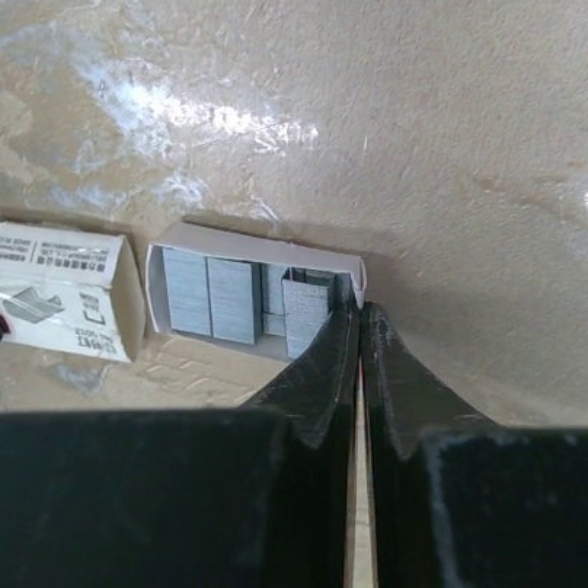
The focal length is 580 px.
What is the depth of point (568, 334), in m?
0.150
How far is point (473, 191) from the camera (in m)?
0.139
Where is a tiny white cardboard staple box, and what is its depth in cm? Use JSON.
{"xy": [66, 290], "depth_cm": 15.6}
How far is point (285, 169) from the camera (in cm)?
14.7
